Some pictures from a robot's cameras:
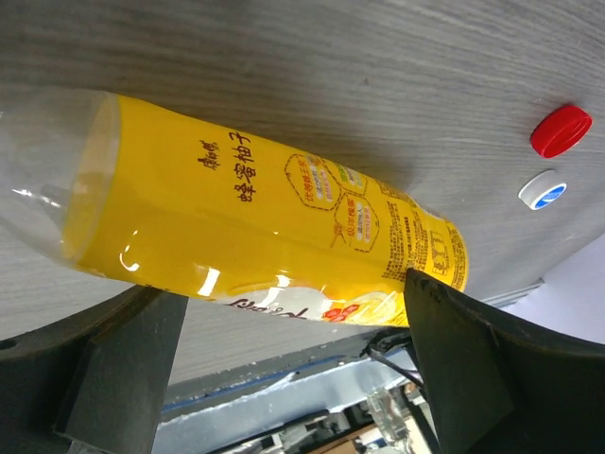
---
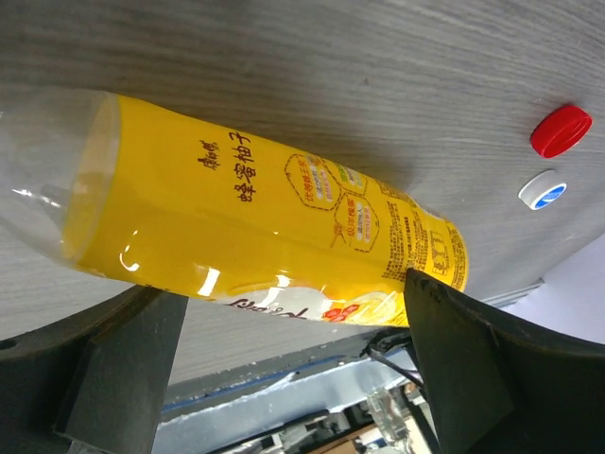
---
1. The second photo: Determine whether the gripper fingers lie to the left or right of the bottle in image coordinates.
right
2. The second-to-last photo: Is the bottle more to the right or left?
left
